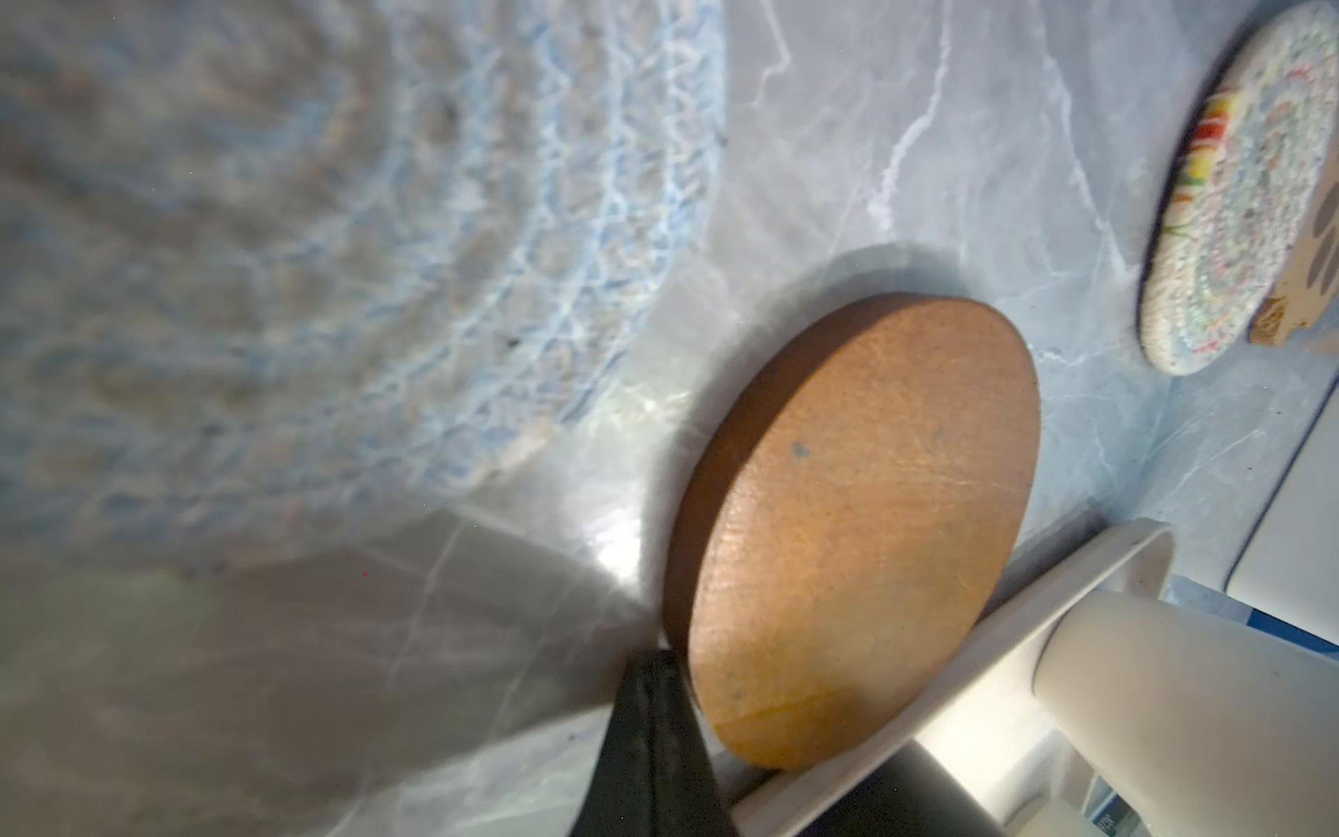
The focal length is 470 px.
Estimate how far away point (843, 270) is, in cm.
9.1
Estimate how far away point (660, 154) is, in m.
0.063
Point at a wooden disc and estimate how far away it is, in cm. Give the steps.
Pixel: (853, 507)
Edge pixels: (727, 745), (967, 301)
Apparent size = √((967 - 727)² + (745 - 301)²) = 505 px
True size ≈ 9.8 cm
Distance from the camera = focal length · true size / apparent size = 470 · 9.8 / 505 = 9.1 cm
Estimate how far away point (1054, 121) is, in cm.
10.7
